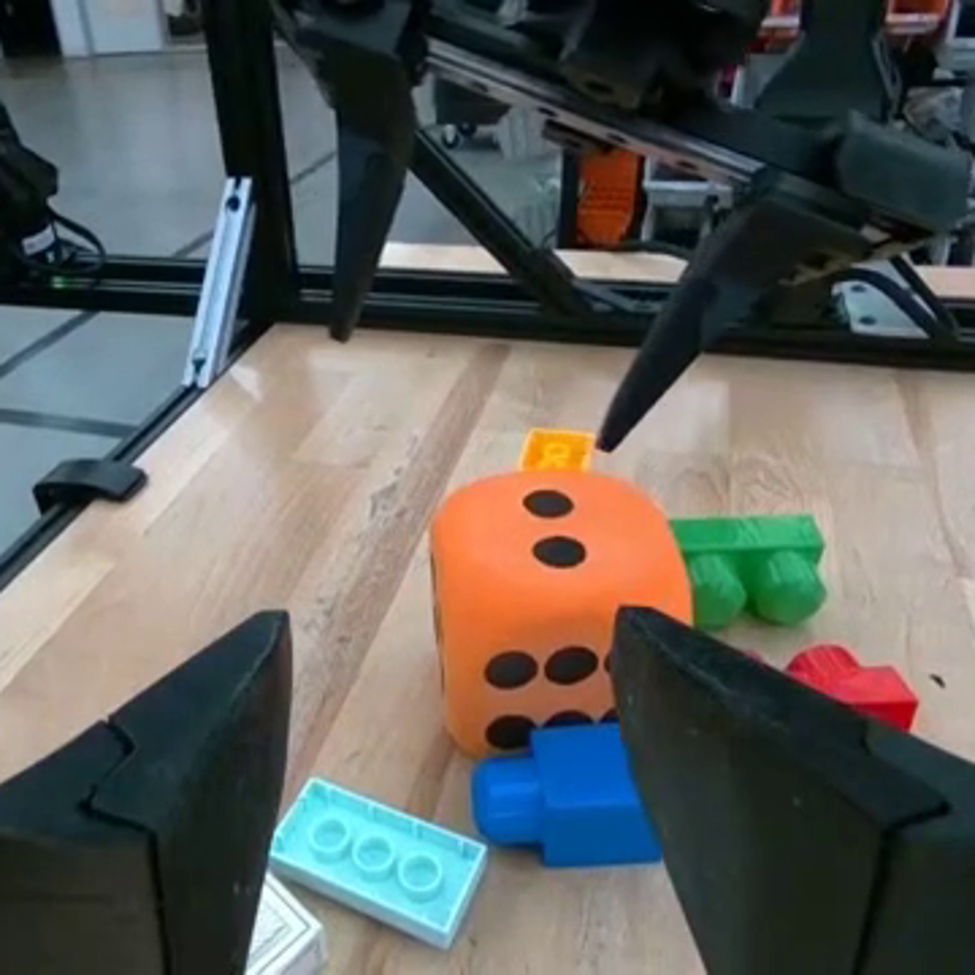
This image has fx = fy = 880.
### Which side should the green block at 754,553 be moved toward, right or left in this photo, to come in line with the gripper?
Left.

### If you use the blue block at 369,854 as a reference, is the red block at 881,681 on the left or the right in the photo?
Right.

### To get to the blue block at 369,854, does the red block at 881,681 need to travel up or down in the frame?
Down.

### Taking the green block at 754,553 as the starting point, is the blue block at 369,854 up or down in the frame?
Down.

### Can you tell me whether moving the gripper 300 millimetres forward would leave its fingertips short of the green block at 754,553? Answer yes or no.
No.

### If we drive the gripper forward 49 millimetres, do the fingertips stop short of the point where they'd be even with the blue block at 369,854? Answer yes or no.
Yes.

